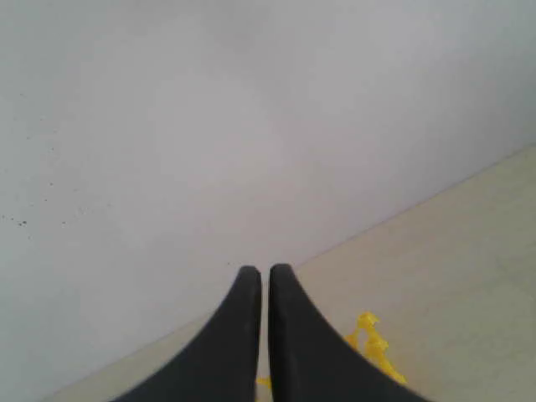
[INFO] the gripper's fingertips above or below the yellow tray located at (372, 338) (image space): above
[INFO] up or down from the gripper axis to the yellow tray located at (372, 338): down
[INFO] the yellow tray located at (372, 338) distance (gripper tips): 0.311 meters
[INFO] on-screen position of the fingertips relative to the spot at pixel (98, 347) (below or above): above
